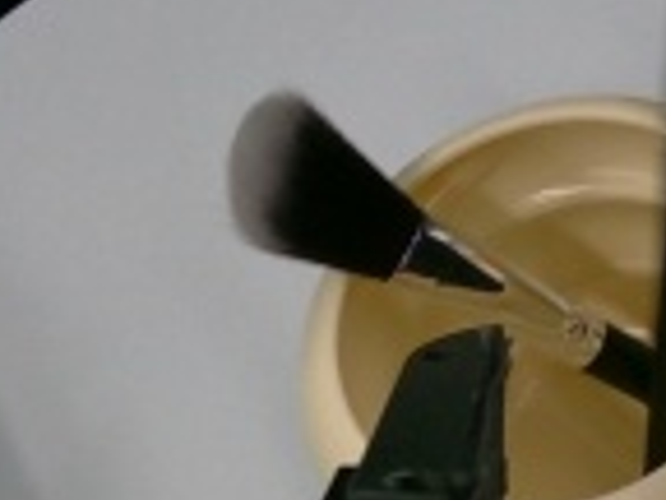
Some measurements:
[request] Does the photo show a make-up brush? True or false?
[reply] True.
